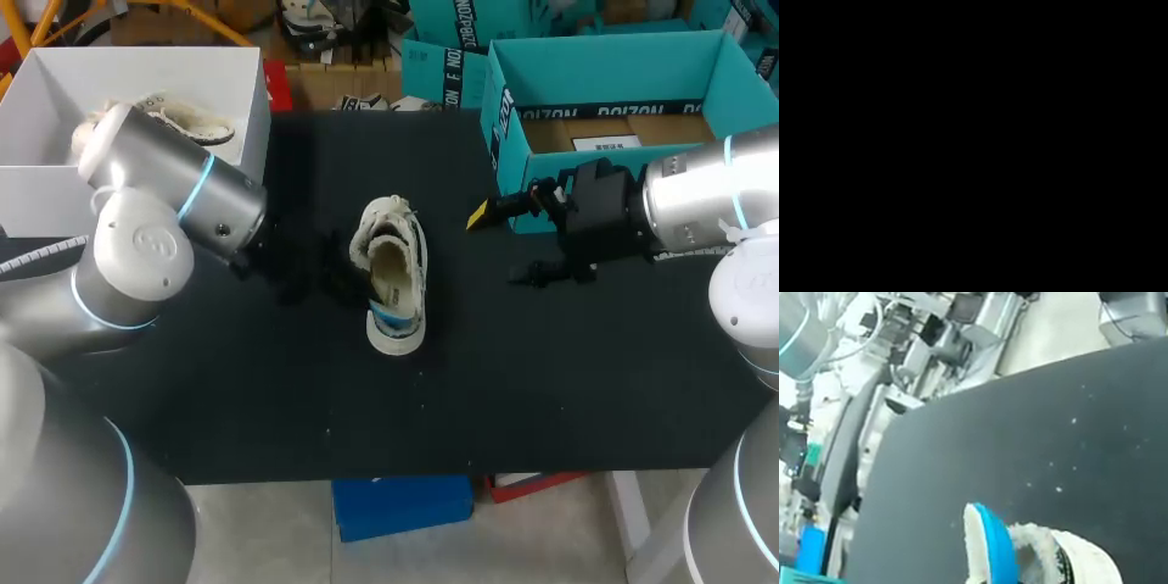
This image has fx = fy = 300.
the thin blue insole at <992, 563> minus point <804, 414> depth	-49.9 inches.
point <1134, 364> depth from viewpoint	7.1 inches.
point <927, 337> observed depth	90.9 inches.
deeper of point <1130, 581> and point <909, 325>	Point <909, 325>.
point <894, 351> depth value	136.4 inches.
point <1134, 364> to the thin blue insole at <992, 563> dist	6.5 inches.
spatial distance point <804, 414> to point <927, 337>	49.8 inches.
